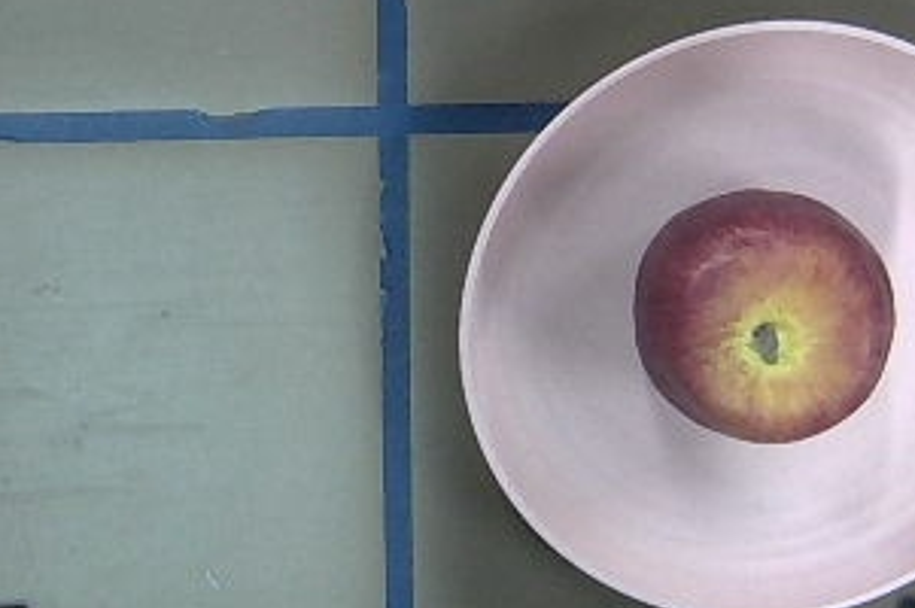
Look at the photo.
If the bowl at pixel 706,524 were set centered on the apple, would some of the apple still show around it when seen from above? no
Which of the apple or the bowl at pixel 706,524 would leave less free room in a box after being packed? the bowl
